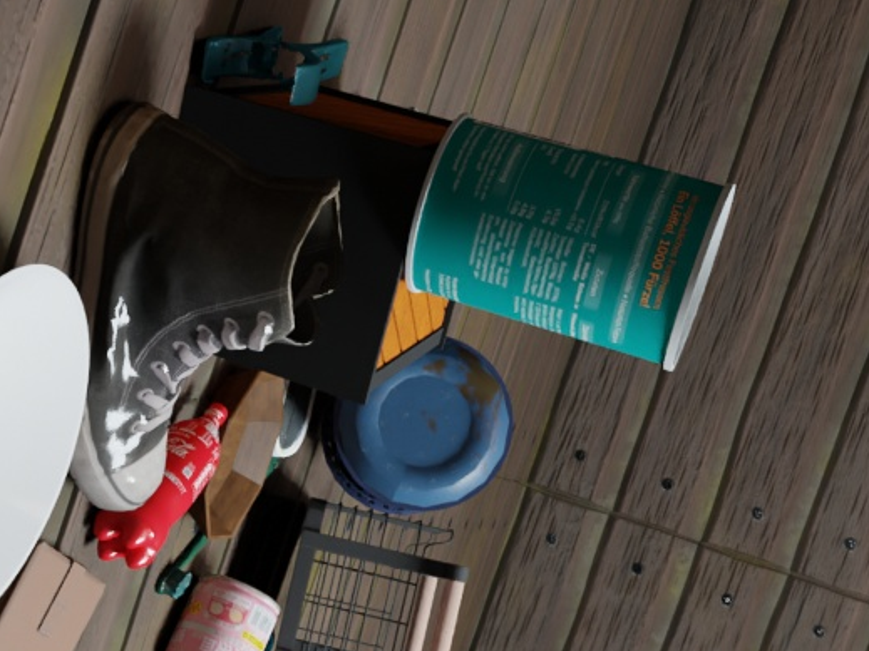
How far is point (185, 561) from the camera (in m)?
1.119
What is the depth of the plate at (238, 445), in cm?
107.0
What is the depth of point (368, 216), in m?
0.835
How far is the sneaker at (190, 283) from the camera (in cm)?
80.3
